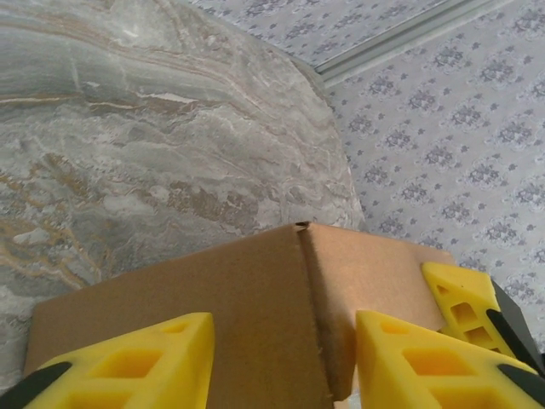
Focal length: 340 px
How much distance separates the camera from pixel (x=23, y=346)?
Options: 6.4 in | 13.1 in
6.4 in
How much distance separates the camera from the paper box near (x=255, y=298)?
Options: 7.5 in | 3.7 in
3.7 in
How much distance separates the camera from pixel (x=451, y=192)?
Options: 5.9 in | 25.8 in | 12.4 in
25.8 in
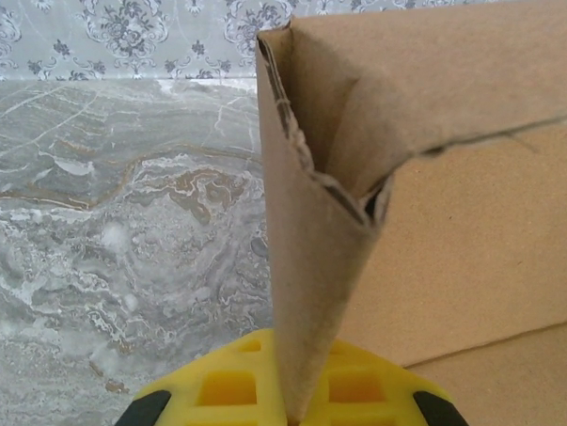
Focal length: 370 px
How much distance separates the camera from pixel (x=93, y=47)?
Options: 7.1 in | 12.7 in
12.7 in
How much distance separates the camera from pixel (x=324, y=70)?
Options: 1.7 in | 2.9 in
2.9 in
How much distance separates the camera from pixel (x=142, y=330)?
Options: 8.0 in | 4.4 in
8.0 in
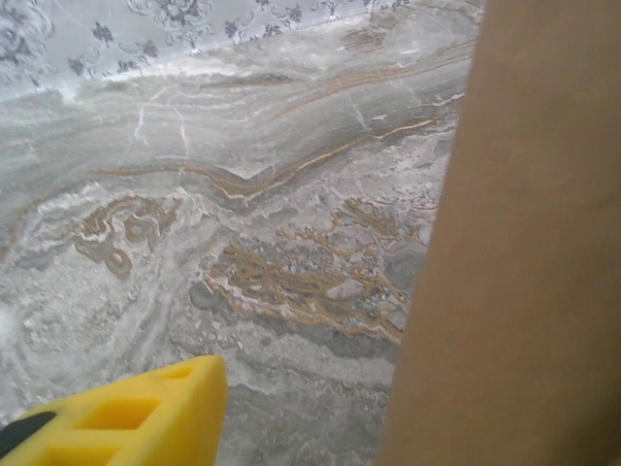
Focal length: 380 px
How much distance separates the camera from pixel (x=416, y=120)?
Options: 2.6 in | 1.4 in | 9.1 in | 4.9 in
9.1 in
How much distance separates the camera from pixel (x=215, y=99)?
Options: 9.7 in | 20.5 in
9.7 in
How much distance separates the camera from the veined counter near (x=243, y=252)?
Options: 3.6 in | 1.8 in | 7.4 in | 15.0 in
7.4 in
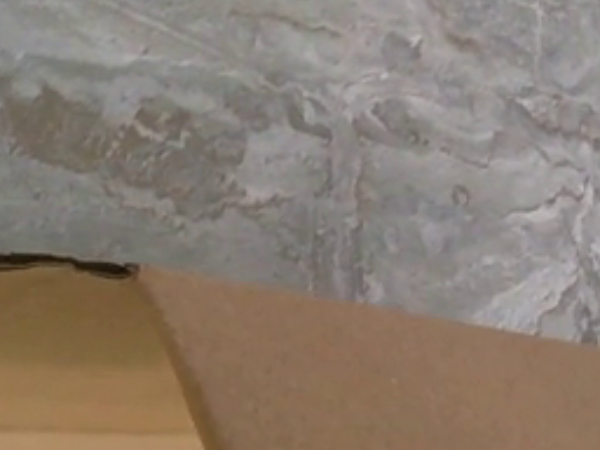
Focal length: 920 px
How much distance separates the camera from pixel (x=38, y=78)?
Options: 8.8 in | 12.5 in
12.5 in
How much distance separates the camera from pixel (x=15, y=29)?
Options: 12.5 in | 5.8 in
12.5 in
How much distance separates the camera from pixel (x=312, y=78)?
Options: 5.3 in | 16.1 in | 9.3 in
16.1 in
